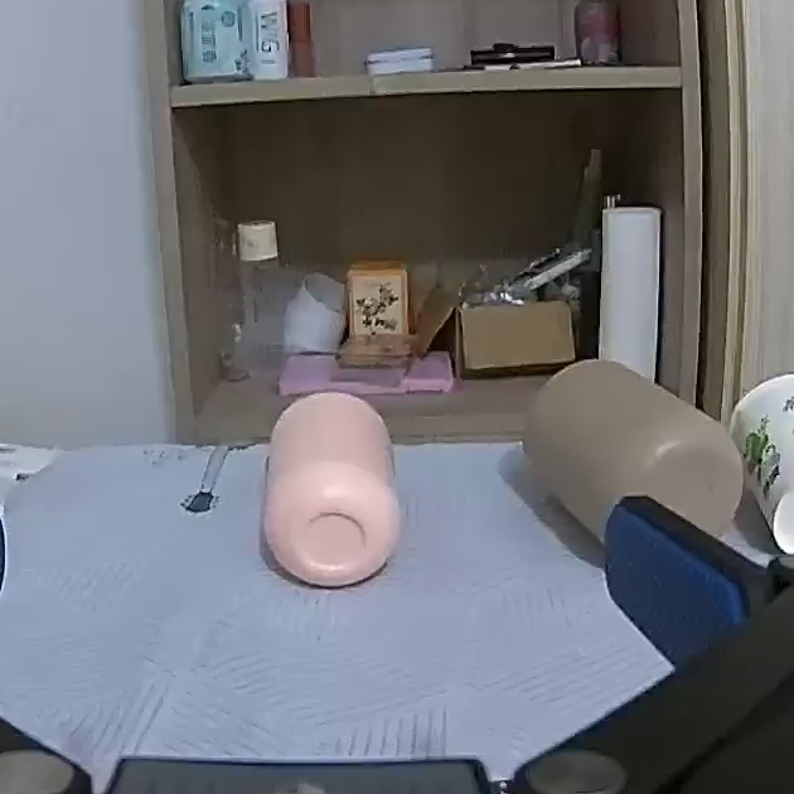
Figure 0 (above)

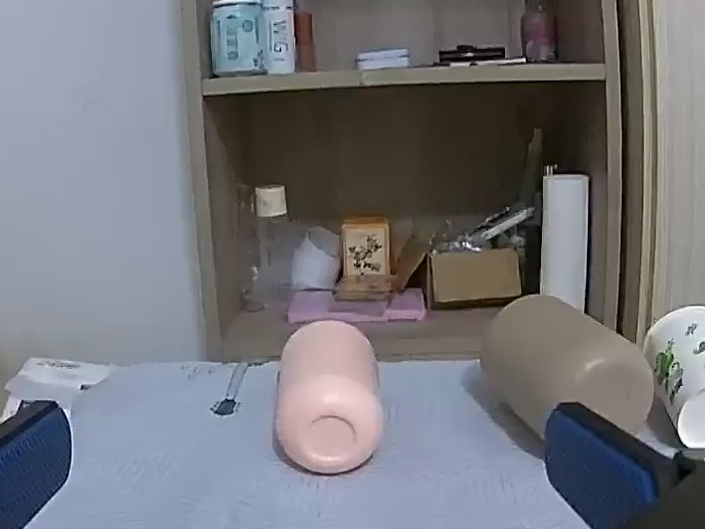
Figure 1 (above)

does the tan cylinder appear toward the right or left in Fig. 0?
right
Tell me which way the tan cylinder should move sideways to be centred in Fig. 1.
left
